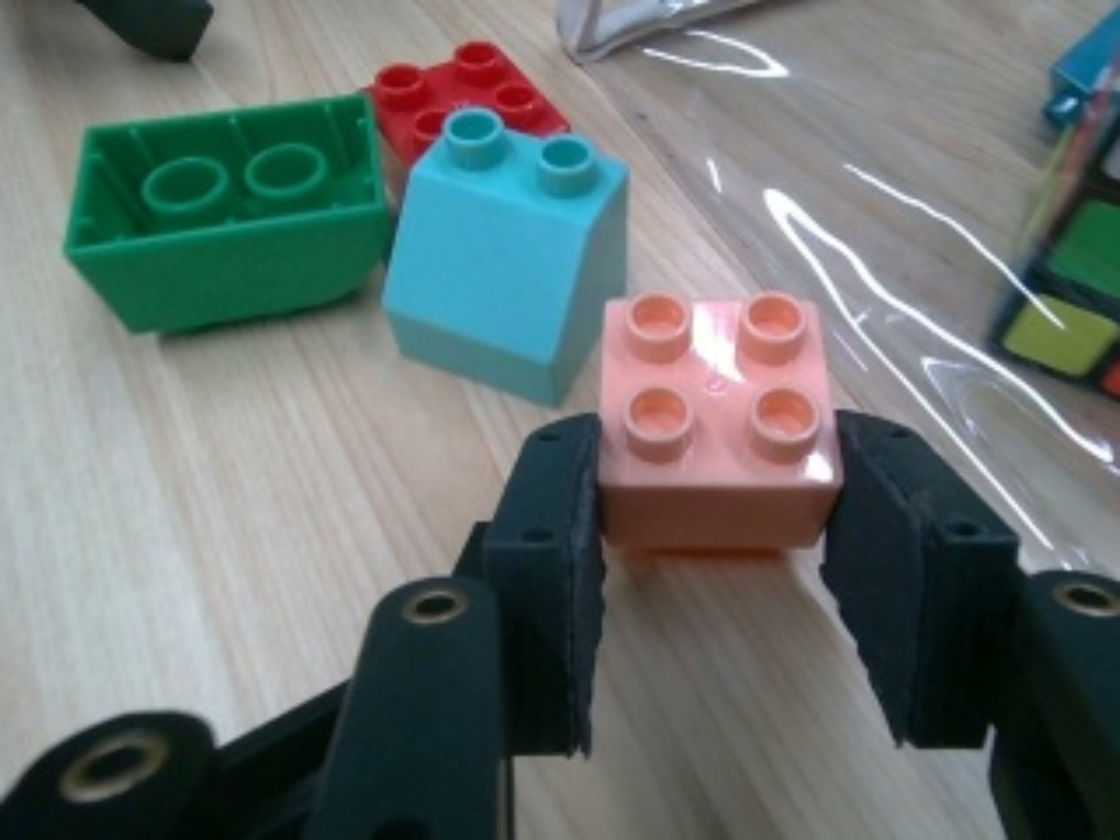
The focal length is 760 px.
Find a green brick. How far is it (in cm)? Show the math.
Position in the image: (229, 211)
Edges: (212, 114), (238, 319)
Size in the image = sqrt((238 - 212)^2 + (319 - 114)^2) = 207 px
Physical size: about 3.6 cm
Depth = focal length * physical size / size in the image = 760 * 3.6 / 207 = 13.2 cm
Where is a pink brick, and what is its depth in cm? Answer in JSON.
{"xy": [719, 421], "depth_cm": 9.1}
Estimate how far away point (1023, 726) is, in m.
0.066
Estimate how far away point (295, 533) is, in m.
0.117
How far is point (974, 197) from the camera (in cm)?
16.5
